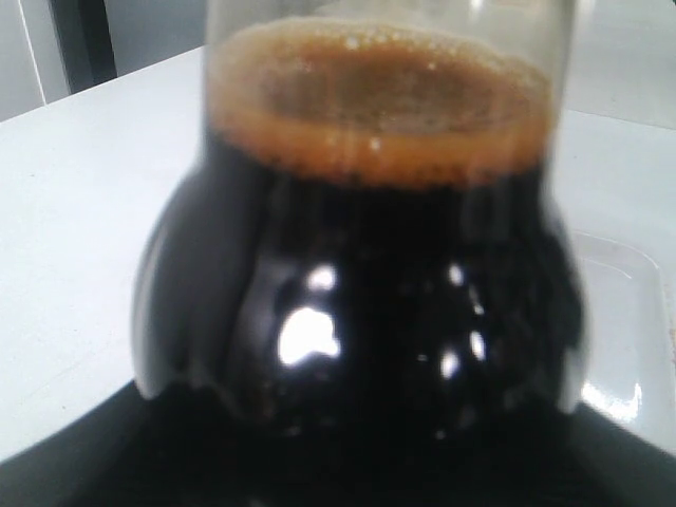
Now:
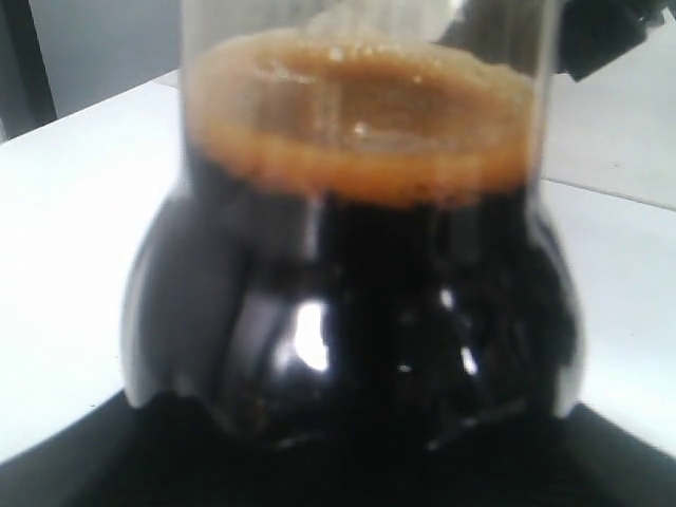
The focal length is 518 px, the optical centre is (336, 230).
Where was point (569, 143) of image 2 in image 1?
[577, 80]
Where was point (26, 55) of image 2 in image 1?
[94, 20]
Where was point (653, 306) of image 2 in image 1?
[639, 176]
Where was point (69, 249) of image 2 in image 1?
[188, 135]
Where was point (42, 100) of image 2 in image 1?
[102, 63]
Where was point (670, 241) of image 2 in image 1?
[657, 141]
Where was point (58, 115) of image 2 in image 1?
[116, 74]
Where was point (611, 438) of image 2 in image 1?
on the gripper
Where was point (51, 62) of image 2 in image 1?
[115, 27]
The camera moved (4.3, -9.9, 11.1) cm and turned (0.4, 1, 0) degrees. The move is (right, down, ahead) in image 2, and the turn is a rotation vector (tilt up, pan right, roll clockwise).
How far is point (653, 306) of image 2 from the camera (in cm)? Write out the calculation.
Same point in image 1: (639, 176)
Lens distortion: small
With the camera's turn undone = (639, 176) rotated by (-0.4, -1, 0) degrees = (627, 180)
Disparity in y = 180 - 306 = -126 px
Pixels from centre = 180 - 230 = -50 px
Depth = (focal length * move down - pixels from centre * move ahead) / disparity = (518 * (-9.9) - (-50) * 11.1) / (-126) = (-5128.2 - (-555)) / (-126) = -4573.2 / (-126) = 36.3 cm
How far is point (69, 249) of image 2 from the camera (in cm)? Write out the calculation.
Same point in image 1: (188, 135)
Lens distortion: small
With the camera's turn undone = (188, 135) rotated by (-0.4, -1, 0) degrees = (178, 138)
Disparity in y = 138 - 249 = -111 px
Pixels from centre = 138 - 230 = -92 px
Depth = (focal length * move down - pixels from centre * move ahead) / disparity = (518 * (-9.9) - (-92) * 11.1) / (-111) = (-5128.2 - (-1021.2)) / (-111) = -4107 / (-111) = 37.0 cm
